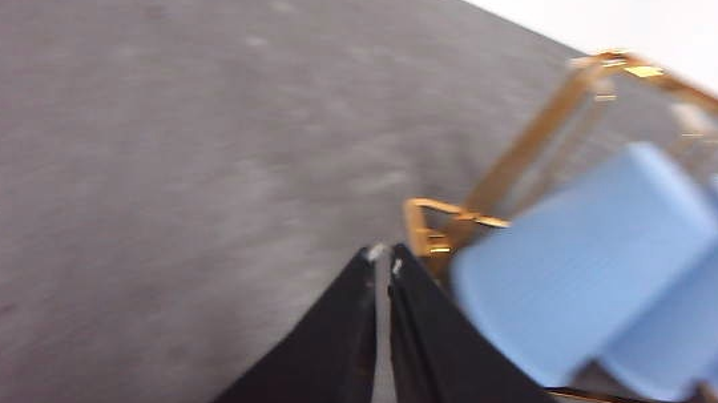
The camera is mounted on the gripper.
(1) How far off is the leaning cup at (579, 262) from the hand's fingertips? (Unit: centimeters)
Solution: 18.5cm
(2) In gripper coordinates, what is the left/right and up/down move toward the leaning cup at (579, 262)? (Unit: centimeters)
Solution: right: 9.0cm, down: 9.0cm
